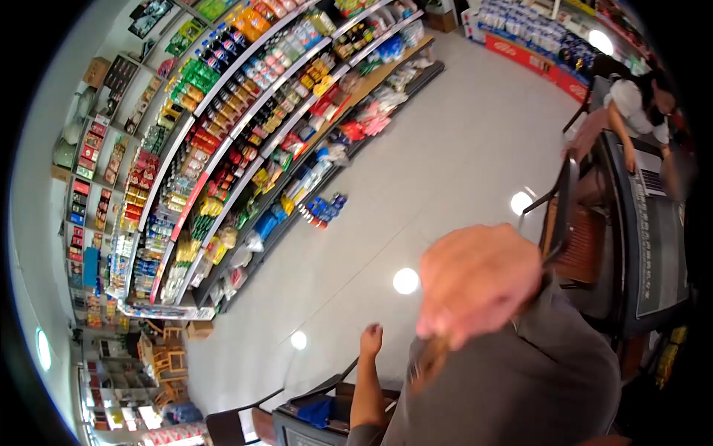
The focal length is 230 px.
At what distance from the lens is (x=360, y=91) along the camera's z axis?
1508mm

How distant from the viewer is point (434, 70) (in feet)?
5.317

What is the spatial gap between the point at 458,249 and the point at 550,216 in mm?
1026

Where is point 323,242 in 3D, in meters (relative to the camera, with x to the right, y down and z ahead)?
(-0.254, 0.099, 1.813)

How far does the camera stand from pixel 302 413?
0.620 meters

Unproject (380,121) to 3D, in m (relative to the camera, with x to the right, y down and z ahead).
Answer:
(0.201, -0.853, 1.648)

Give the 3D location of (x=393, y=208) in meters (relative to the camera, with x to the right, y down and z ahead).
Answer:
(0.329, -0.187, 1.944)

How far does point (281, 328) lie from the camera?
6.368ft

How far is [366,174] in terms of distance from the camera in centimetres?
187.4

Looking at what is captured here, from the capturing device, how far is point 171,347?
6.874 feet

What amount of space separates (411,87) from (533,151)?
1.210 meters

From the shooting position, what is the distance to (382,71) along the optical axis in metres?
1.460

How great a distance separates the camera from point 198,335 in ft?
6.580

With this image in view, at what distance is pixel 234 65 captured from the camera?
0.834m
